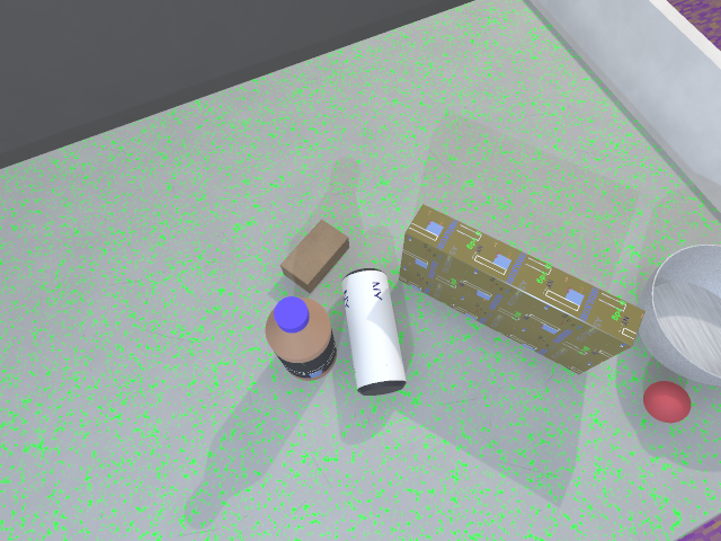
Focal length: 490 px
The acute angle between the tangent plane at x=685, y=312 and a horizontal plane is 0 degrees.
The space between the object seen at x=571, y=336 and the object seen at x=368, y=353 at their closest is 1.7cm.
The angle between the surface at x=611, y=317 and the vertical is 90 degrees.
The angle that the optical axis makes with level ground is 66 degrees.
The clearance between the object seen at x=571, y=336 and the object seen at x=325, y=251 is 7.5cm.
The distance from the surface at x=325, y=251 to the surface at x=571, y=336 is 28.4cm.
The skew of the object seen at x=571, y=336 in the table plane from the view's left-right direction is 30 degrees.
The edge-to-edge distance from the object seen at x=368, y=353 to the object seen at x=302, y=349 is 1.7cm.
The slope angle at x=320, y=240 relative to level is 0 degrees.
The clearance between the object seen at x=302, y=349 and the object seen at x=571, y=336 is 10.8cm.
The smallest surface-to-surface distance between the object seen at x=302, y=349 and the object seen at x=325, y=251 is 4.2cm.
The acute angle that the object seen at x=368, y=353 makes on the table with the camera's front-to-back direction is 6 degrees.
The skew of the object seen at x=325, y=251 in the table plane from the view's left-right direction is 53 degrees.
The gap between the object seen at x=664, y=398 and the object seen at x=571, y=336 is 6.2cm.
